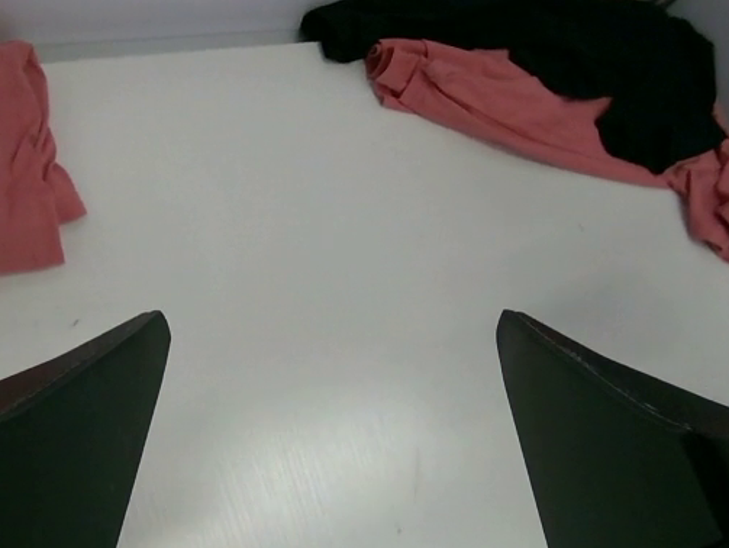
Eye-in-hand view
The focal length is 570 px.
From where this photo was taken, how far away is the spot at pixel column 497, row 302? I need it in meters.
0.611 meters

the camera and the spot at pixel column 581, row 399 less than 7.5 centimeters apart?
Nope

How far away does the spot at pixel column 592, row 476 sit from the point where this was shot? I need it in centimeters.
10.0 centimeters

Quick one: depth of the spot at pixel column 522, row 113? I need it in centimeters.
71.5 centimeters

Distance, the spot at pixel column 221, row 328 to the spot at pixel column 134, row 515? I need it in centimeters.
15.9 centimeters

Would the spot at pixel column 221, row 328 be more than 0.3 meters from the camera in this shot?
Yep

